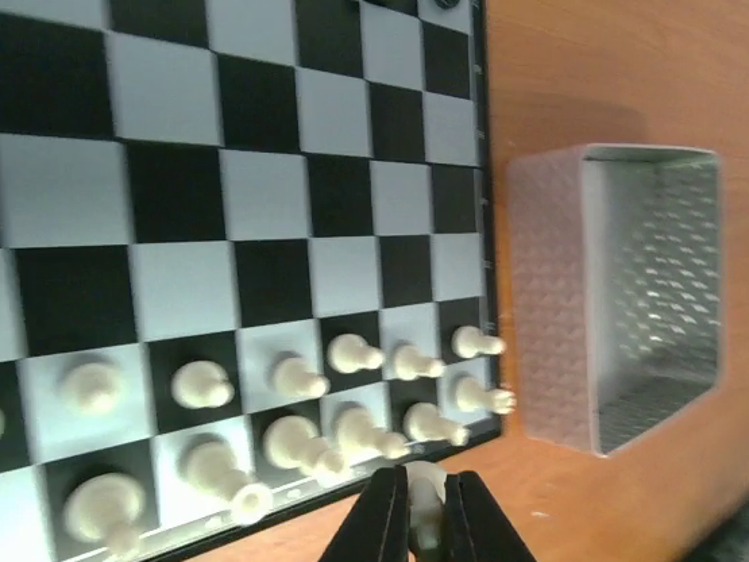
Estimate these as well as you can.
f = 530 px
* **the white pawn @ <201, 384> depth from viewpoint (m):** 0.174
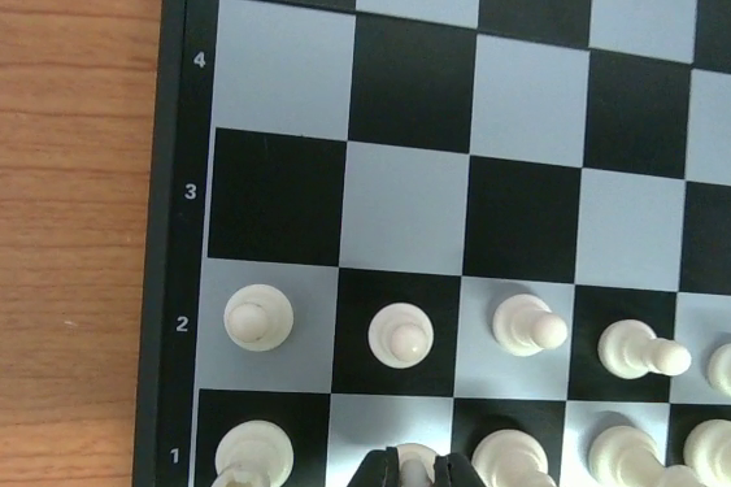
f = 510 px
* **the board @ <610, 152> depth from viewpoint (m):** 0.138
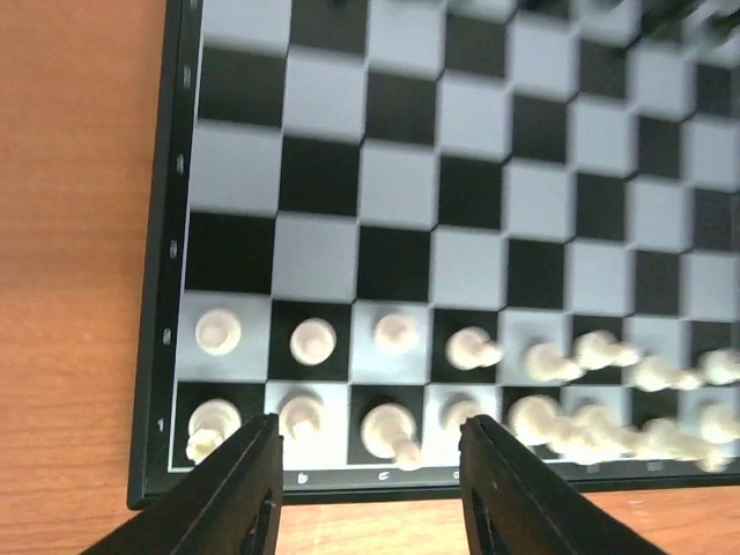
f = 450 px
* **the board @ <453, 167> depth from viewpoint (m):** 0.188
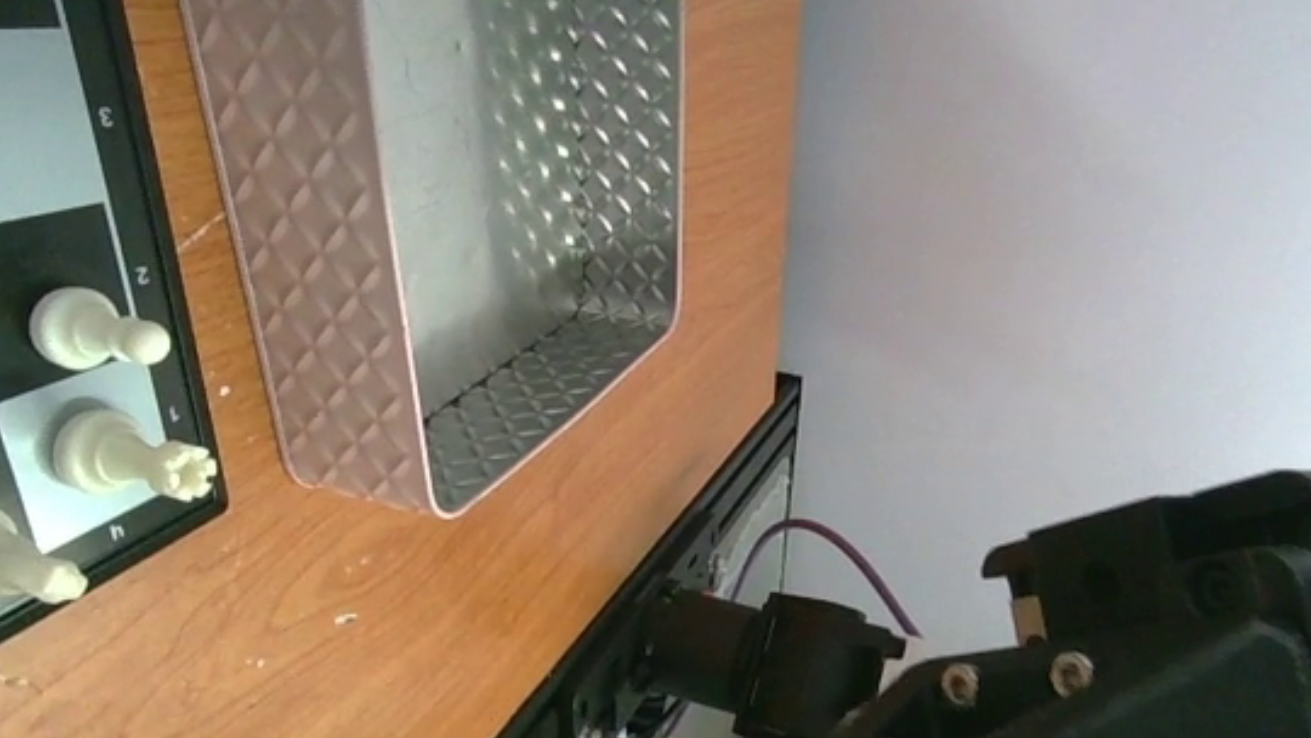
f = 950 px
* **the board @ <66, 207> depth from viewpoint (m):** 0.179
